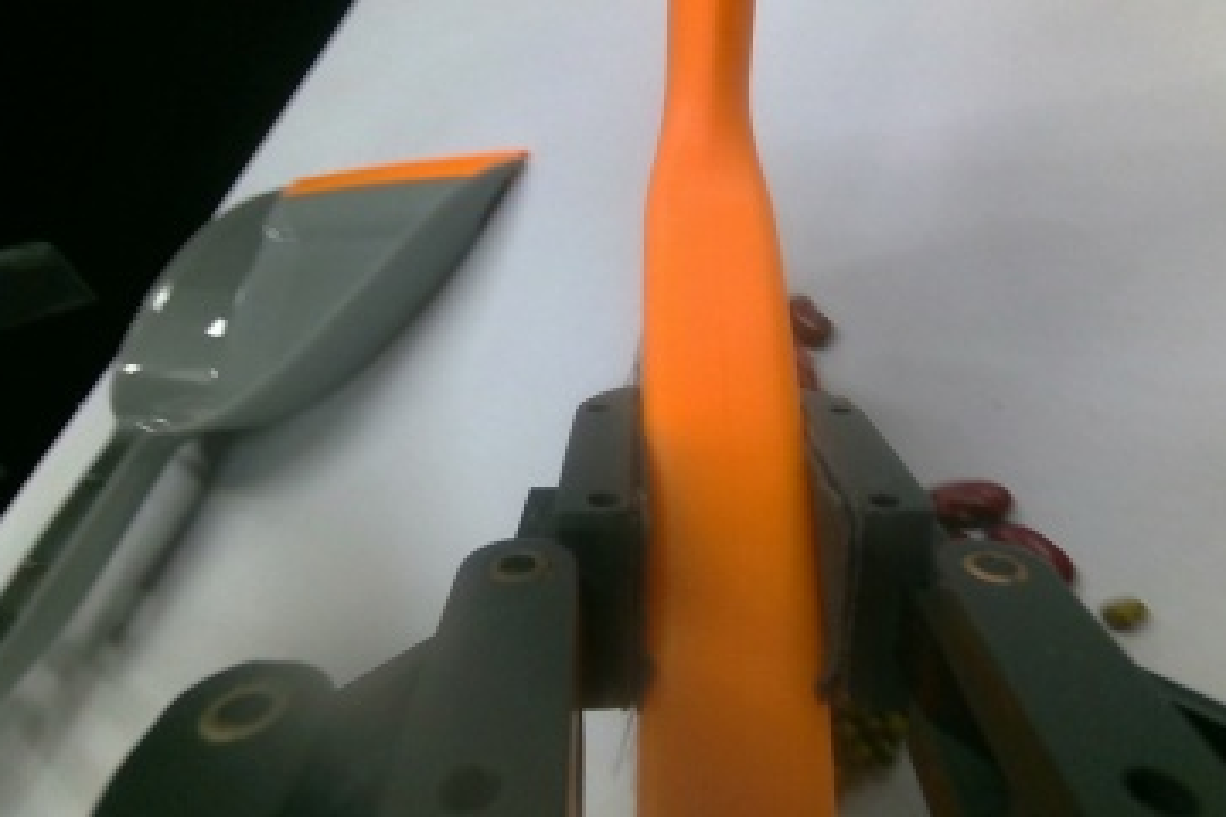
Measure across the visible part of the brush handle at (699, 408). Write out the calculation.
True size ≈ 2.0 cm
Opposite edges: (641, 408), (802, 408)
Size in pixels = 802 − 641 = 161 px
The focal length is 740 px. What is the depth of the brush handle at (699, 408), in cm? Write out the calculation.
Depth = focal length × true size ÷ size in pixels = 740 × 2.0 ÷ 161 = 9.2 cm
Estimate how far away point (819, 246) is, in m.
0.184
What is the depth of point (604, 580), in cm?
7.5
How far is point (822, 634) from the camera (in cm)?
8.1
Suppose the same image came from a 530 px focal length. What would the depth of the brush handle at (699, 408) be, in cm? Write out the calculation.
Depth = focal length × true size ÷ size in pixels = 530 × 2.0 ÷ 161 = 6.6 cm
